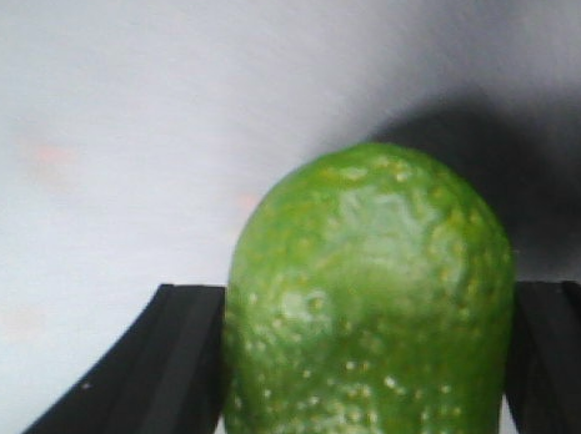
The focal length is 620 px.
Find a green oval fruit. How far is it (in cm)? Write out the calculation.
Pixel: (369, 303)
Opposite edges: (226, 313), (510, 313)
Span in pixels = 510 − 226 = 284 px
Actual span ≈ 4.7 cm
Distance from the camera = focal length × actual span ÷ span in pixels = 620 × 4.7 ÷ 284 = 10.3 cm
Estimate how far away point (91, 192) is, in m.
0.154
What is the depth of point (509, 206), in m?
0.139
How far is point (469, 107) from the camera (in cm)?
13.3
